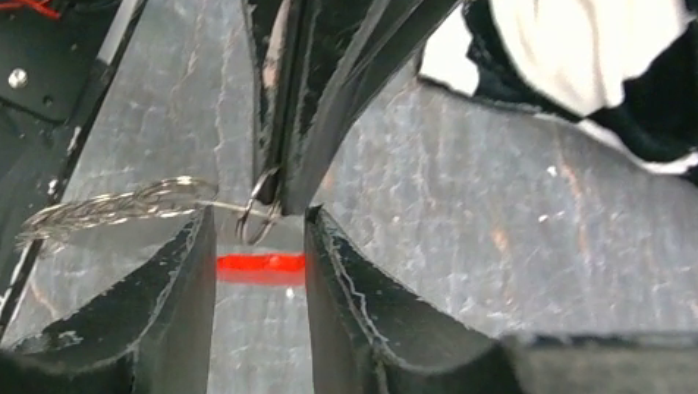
The distance between the camera and the spot at pixel (226, 314) comes out to 402 millimeters.
The spot at pixel (379, 199) and the spot at pixel (496, 129) differ in depth, and the closer of them is the spot at pixel (379, 199).
The additional distance from the camera to the spot at pixel (465, 188), beyond the spot at pixel (156, 175), is 142 millimeters.
The spot at pixel (153, 125) sits 394 millimeters from the camera.
In this image, the depth of the spot at pixel (667, 211) is roughly 674 millimeters.
